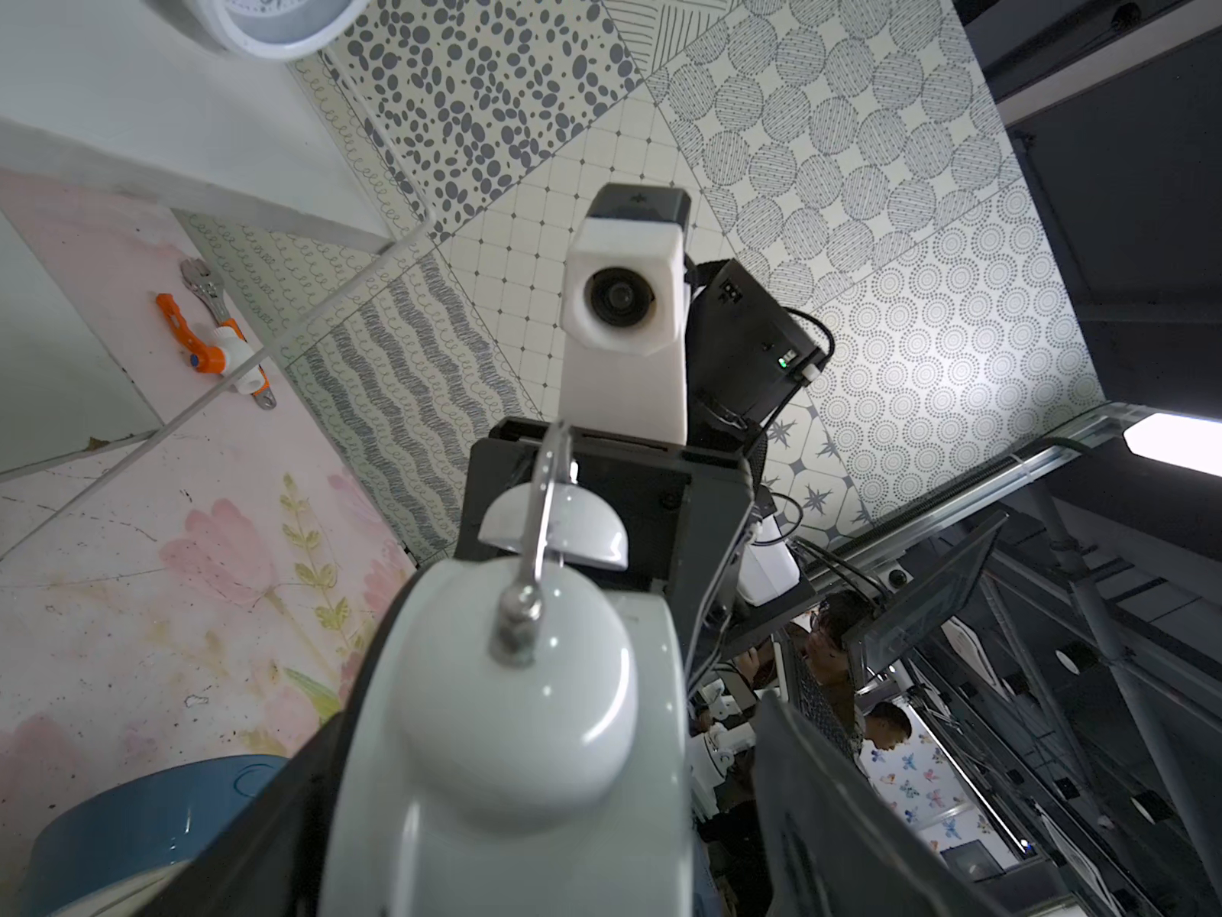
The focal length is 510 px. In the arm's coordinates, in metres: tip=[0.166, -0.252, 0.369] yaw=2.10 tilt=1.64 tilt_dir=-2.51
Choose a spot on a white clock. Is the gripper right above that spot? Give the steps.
White clock: at (279, 30)
Spot straight below the gripper: (563, 737)
Gap right in the image: about -0.179 m
Gap up in the image: about 0.146 m
Image right, in the arm's axes = (cos(yaw), sin(yaw)) = (cos(2.10), sin(2.10)) = (-0.505, 0.863)
Image up, in the arm's axes = (-sin(yaw), cos(yaw)) = (-0.863, -0.505)
Move = gap right * image right + gap up * image up = -0.179 * (-0.505, 0.863) + 0.146 * (-0.863, -0.505) = (-0.036, -0.228) m
Goal = tip + move = (0.166, -0.252) + (-0.036, -0.228) = (0.130, -0.480) m
Distance to move = sqrt((-0.036)^2 + (-0.228)^2) = 0.231 m
Lined up (within 0.02 m)? 0.231 >= 0.02, so no
